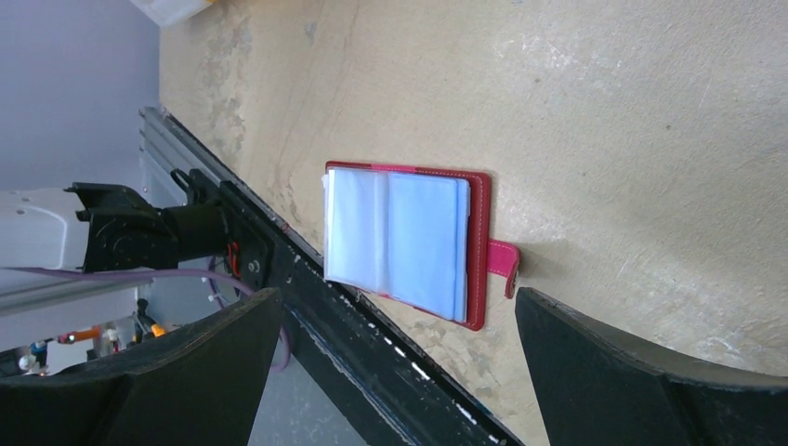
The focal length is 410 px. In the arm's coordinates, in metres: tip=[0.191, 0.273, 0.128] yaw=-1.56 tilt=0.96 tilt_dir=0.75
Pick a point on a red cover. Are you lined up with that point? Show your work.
Red cover: at (502, 267)
Going straight down, the gripper lands at: (537, 250)
Error right in the image ≈ -0.020 m
Error up in the image ≈ -0.013 m
Image right, in the arm's axes = (cos(yaw), sin(yaw)) = (cos(-1.56), sin(-1.56)) = (0.011, -1.000)
Image up, in the arm's axes = (-sin(yaw), cos(yaw)) = (1.000, 0.011)
Move = error right · image right + error up · image up = -0.020 · (0.011, -1.000) + (-0.013) · (1.000, 0.011) = (-0.013, 0.020) m
Goal = tip + move = (0.191, 0.273) + (-0.013, 0.020) = (0.178, 0.293) m
Length of the move = √((-0.013)² + 0.020²) = 0.024 m
Lined up (within 0.02 m)? 0.024 ≥ 0.02, so no
